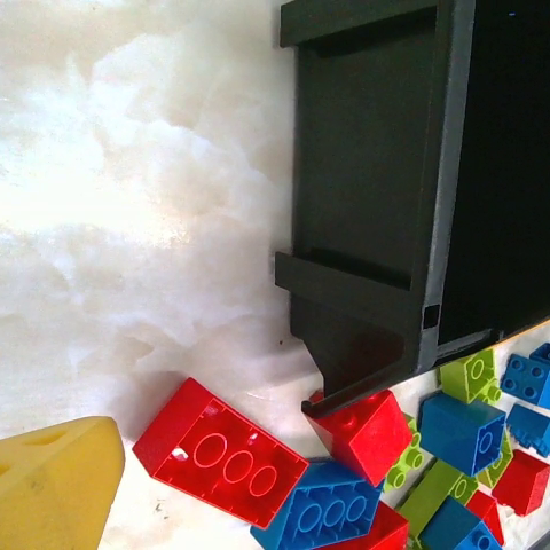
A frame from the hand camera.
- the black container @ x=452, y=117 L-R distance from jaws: right: 3.0 centimeters
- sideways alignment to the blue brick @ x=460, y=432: right: 7.1 centimeters
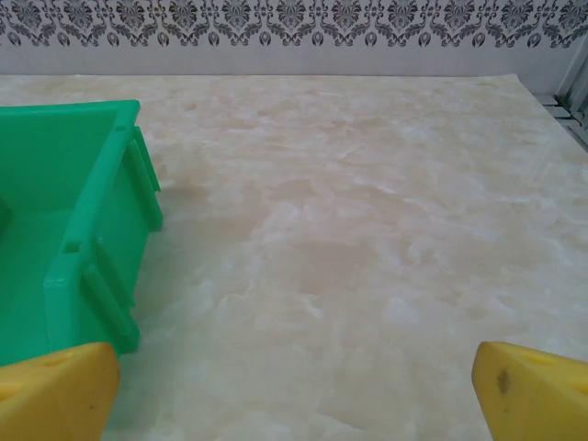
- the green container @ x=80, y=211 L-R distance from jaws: left: 9.1 centimeters
